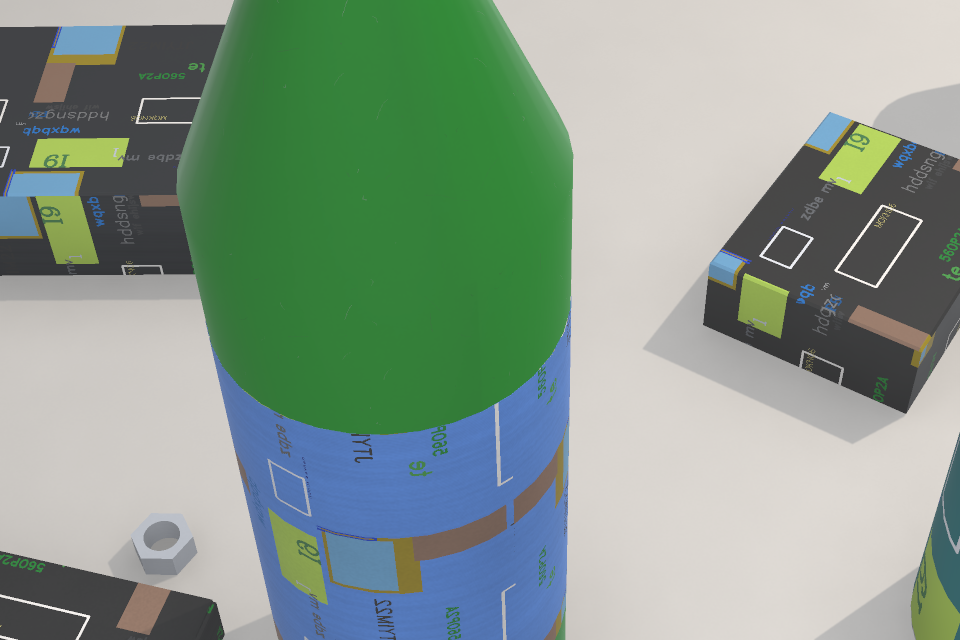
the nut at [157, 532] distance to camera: 0.471 m.
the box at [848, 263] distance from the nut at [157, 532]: 0.228 m.
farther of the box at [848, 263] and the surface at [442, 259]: The box at [848, 263].
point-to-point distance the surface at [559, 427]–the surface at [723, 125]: 0.281 m.
